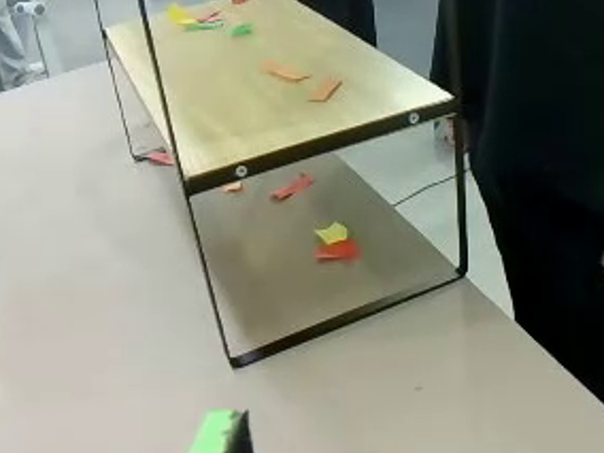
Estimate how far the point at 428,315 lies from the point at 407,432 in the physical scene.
Around 12.0 centimetres

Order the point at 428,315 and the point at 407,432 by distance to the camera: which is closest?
The point at 407,432

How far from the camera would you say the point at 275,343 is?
Around 58.5 centimetres

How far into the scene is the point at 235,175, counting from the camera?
Around 50.2 centimetres

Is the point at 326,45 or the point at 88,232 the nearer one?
The point at 326,45

